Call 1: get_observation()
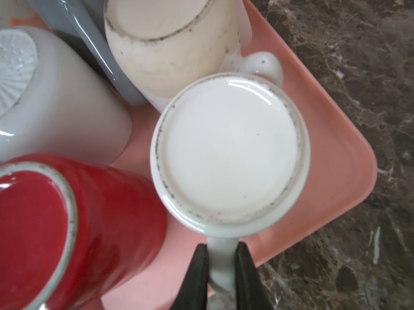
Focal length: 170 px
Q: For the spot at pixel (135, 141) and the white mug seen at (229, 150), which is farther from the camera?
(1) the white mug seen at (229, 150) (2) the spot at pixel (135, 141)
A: (2) the spot at pixel (135, 141)
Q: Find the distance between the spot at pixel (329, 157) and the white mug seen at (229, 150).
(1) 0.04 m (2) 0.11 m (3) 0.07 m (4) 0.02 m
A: (2) 0.11 m
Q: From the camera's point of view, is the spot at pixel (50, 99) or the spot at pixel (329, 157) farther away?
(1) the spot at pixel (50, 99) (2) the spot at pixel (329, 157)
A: (2) the spot at pixel (329, 157)
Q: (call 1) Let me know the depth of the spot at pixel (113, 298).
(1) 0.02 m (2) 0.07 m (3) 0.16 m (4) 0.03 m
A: (3) 0.16 m
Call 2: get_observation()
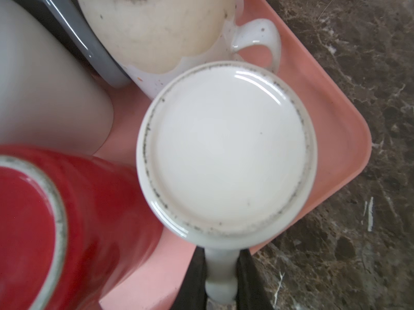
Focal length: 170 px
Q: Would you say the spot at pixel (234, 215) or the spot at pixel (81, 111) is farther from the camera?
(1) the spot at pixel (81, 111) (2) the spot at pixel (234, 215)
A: (1) the spot at pixel (81, 111)
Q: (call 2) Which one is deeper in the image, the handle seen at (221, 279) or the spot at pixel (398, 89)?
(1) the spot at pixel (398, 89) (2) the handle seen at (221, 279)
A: (1) the spot at pixel (398, 89)
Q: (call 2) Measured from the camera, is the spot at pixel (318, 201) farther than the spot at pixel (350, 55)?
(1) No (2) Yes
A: (1) No
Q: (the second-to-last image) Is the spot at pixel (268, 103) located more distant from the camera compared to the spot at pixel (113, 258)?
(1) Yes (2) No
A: (2) No
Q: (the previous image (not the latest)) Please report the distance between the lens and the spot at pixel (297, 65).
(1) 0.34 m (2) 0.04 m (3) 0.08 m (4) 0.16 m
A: (4) 0.16 m
